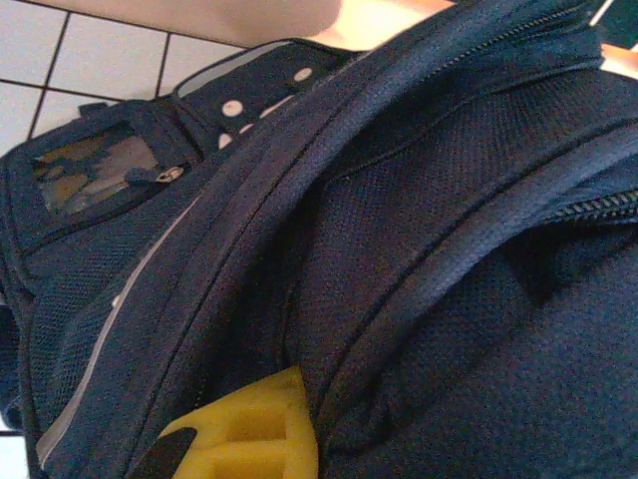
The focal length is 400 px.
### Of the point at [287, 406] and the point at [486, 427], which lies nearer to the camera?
That would be the point at [486, 427].

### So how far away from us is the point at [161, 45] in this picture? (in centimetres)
Somewhere near 42.4 cm.

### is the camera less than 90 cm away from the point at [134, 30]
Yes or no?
yes

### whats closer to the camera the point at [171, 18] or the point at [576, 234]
The closer one is the point at [576, 234].

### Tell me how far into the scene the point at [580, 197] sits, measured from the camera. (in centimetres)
I'd say 6.3 cm.

